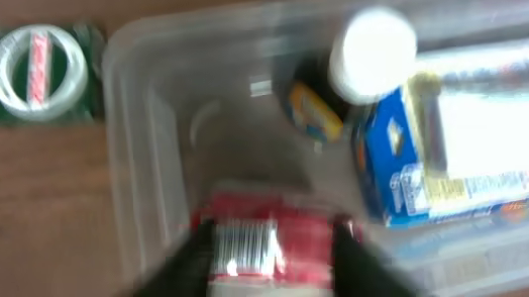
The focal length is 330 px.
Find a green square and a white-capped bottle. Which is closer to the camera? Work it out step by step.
Green square: pixel (37, 70), depth ≈ 20.2 cm
White-capped bottle: pixel (374, 53), depth ≈ 12.5 cm
Comparison: 12.5 < 20.2
Answer: white-capped bottle
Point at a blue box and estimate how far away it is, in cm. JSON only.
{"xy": [412, 192], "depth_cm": 19.9}
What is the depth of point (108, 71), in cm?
13.5
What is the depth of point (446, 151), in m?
0.18
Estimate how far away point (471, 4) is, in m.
0.20
